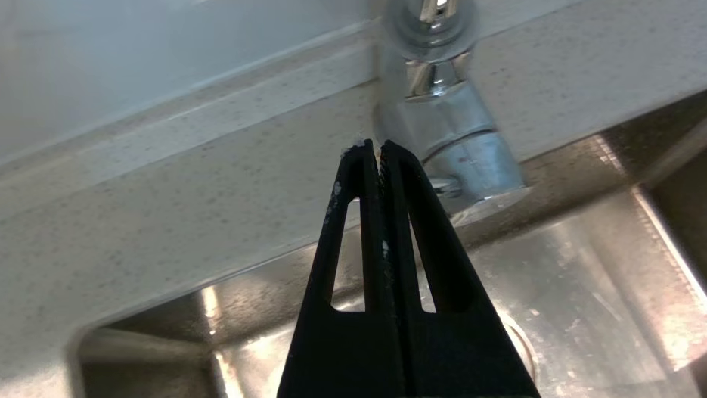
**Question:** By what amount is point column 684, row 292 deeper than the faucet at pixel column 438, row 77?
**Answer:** 26 cm

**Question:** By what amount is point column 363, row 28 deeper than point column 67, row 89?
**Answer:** 6 cm

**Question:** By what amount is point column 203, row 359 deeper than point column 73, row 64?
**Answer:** 24 cm

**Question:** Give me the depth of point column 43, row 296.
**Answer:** 31 cm

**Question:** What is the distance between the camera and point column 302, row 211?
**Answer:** 32 cm

